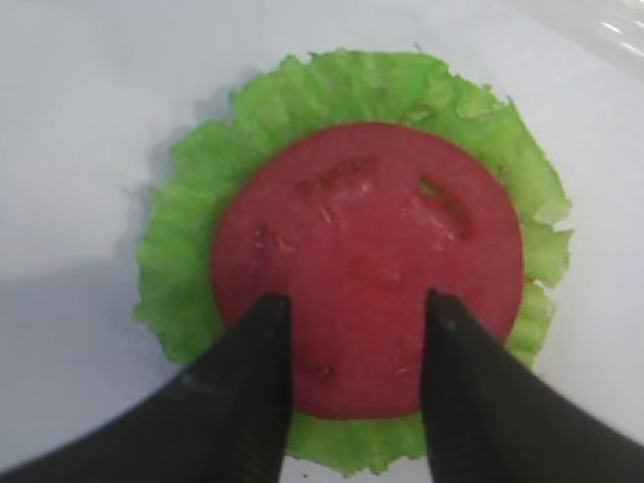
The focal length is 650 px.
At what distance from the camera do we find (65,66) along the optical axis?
0.190m

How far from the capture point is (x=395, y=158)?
165 mm

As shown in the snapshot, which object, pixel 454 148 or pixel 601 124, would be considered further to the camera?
pixel 601 124

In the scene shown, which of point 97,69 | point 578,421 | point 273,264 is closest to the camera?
point 578,421

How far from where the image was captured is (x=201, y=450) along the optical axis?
6.9cm

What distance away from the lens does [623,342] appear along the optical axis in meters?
0.212

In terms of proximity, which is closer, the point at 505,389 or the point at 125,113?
the point at 505,389

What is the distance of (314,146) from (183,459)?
0.364ft

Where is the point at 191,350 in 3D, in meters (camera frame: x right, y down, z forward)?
(-0.035, 0.029, 0.182)

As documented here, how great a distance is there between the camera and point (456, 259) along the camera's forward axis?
0.548 feet

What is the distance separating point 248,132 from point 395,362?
2.84 inches

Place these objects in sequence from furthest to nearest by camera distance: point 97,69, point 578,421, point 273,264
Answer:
1. point 97,69
2. point 273,264
3. point 578,421

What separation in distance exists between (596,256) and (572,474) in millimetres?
162

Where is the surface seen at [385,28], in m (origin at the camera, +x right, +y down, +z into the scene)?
(0.019, -0.065, 0.196)

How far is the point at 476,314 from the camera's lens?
170 mm

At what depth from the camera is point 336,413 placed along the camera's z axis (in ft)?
0.573

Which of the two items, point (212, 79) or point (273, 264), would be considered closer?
point (273, 264)

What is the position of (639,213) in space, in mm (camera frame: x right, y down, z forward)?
(103, -9, 208)

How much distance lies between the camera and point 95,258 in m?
0.197

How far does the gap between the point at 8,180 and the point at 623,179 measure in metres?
0.187

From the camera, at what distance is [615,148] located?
20.6 centimetres

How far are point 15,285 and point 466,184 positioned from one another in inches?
5.16

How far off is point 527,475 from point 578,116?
0.549ft
